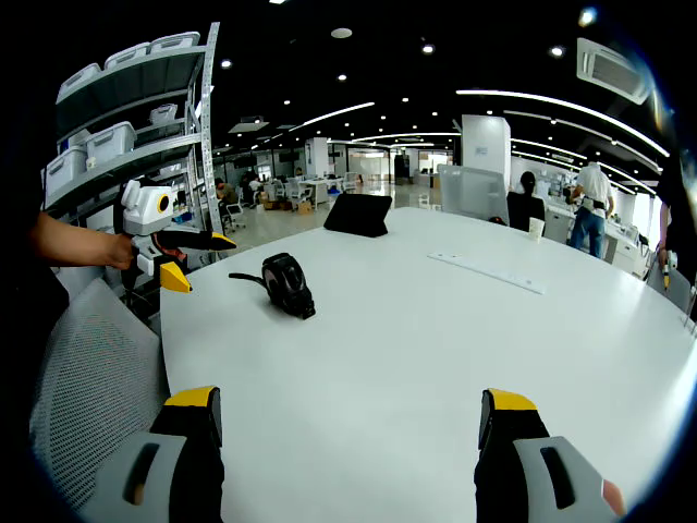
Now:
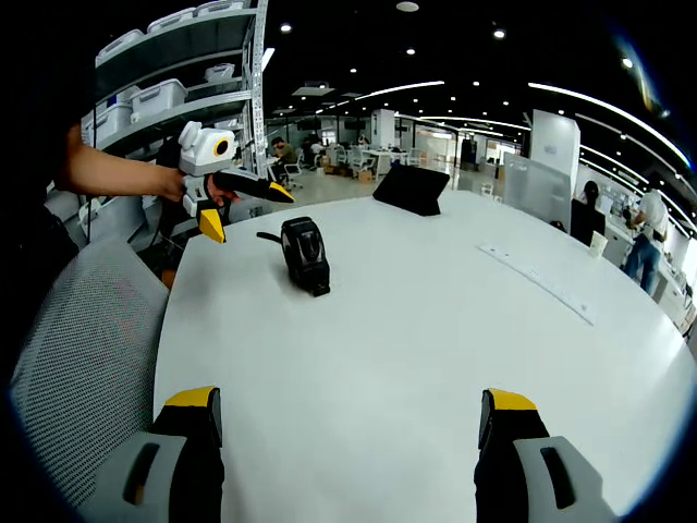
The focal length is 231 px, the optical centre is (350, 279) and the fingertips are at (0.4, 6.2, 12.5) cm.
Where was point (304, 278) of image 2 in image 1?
[291, 305]
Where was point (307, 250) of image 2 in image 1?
[293, 280]
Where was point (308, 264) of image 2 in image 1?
[294, 292]
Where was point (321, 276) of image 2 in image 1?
[304, 301]
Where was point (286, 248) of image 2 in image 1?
[271, 283]
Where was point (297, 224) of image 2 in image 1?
[279, 260]
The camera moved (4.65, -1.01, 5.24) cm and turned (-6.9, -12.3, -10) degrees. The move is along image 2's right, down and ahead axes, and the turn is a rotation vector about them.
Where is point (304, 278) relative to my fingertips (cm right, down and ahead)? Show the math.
In image 1: (291, 305)
Lens distortion: small
Without the rotation = (291, 305) rotated by (6.9, 12.3, 10) degrees = (341, 271)
Parallax in x = 341 - 304 = 37 px
Pixels from centre = 341 - 350 = -9 px
Depth = (focal length × move right - pixels from centre × move ahead) / parallax = (231 × 4.65 - (-9) × 5.24) / 37 = (1074.15 - (-47.16)) / 37 = 1121.31 / 37 = 30.3 cm
Right of the camera ≈ -6.2 cm
Down from the camera ≈ -0.1 cm
Offset = (right, down, depth) - fingertips = (-6.2, -0.1, 30.3) - (0.4, 6.2, 12.5) = (-6.6, -6.3, 17.8) cm
Between the fingers? no
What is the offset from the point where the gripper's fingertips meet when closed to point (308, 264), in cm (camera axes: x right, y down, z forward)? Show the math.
In image 1: (294, 292)
Lens distortion: small
Without the rotation = (294, 292) rotated by (6.9, 12.3, 10) degrees = (345, 259)
Parallax in x = 345 - 308 = 37 px
Pixels from centre = 345 - 350 = -5 px
Depth = (focal length × move right - pixels from centre × move ahead) / parallax = (231 × 4.65 - (-5) × 5.24) / 37 = (1074.15 - (-26.2)) / 37 = 1100.35 / 37 = 29.7 cm
Right of the camera = (x - centre x) × depth / focal length = (308 - 350) × 29.7 / 231 = -5.4 cm
Down from the camera = (y - centre y) × depth / focal length = (264 - 279) × 29.7 / 231 = -1.9 cm
Offset = (right, down, depth) - fingertips = (-5.4, -1.9, 29.7) - (0.4, 6.2, 12.5) = (-5.8, -8.1, 17.2) cm
Between the fingers? no
